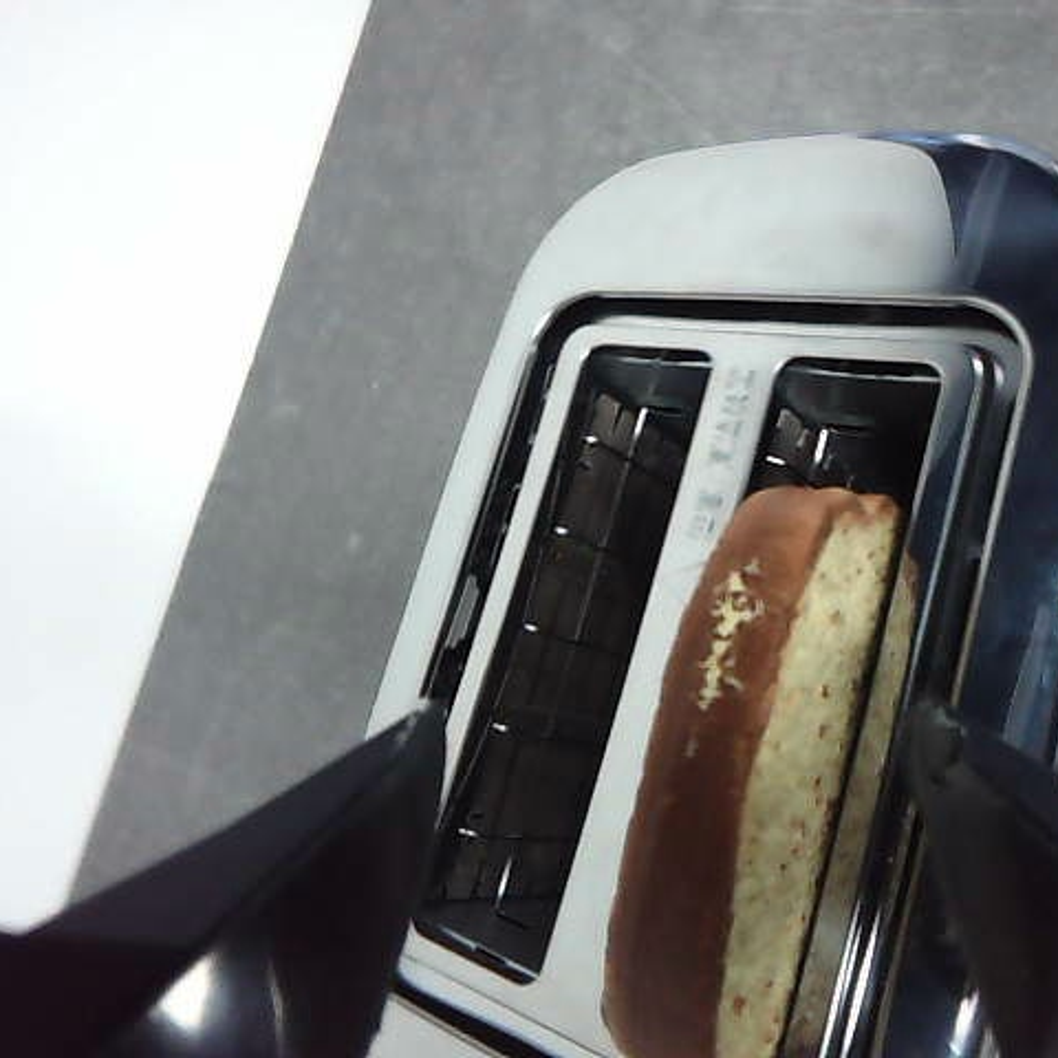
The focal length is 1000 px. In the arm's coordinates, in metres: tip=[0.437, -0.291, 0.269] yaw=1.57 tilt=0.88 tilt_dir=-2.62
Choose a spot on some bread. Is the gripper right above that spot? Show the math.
Bread: pixel (768, 662)
Where the gripper would land: (746, 751)
Offset right in the image ~ 0.005 m
Offset up in the image ~ 0.013 m
Image right, in the arm's axes = (cos(yaw), sin(yaw)) = (cos(1.57), sin(1.57)) = (0.001, 1.000)
Image up, in the arm's axes = (-sin(yaw), cos(yaw)) = (-1.000, 0.001)
Move = offset right * image right + offset up * image up = 0.005 * (0.001, 1.000) + 0.013 * (-1.000, 0.001) = (-0.013, 0.005) m
New position = tip + move = (0.437, -0.291) + (-0.013, 0.005) = (0.424, -0.286) m
Distance to move = sqrt((-0.013)**2 + 0.005**2) = 0.014 m
Lined up (within 0.02 m)? 0.014 < 0.02, so yes
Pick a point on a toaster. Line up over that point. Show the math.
Toaster: pixel (895, 314)
Where the gripper would land: (746, 751)
Offset right in the image ~ 0.016 m
Offset up in the image ~ 0.096 m
Image right, in the arm's axes = (cos(yaw), sin(yaw)) = (cos(1.57), sin(1.57)) = (0.001, 1.000)
Image up, in the arm's axes = (-sin(yaw), cos(yaw)) = (-1.000, 0.001)
Move = offset right * image right + offset up * image up = 0.016 * (0.001, 1.000) + 0.096 * (-1.000, 0.001) = (-0.096, 0.016) m
New position = tip + move = (0.437, -0.291) + (-0.096, 0.016) = (0.341, -0.275) m
Distance to move = sqrt((-0.096)**2 + 0.016**2) = 0.097 m
Already lined up (within 0.02 m)? 0.097 >= 0.02, so no
